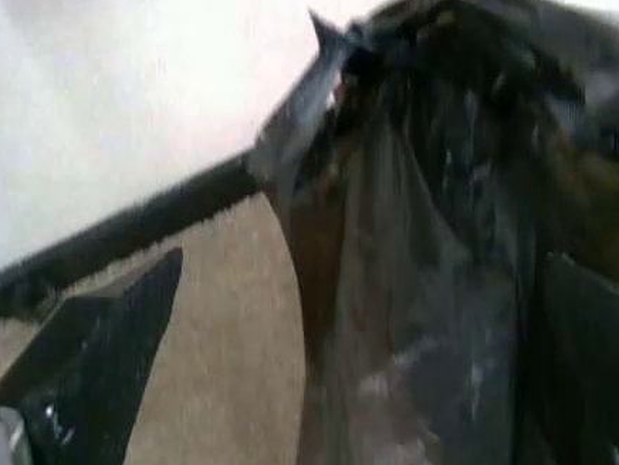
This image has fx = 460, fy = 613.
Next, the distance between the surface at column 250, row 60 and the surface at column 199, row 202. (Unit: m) about 0.139m
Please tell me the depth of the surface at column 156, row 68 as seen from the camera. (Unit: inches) about 15.7in
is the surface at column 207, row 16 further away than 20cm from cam yes
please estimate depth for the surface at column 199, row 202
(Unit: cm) about 51.2cm
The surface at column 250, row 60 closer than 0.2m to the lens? no
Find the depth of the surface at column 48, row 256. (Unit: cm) about 45.9cm
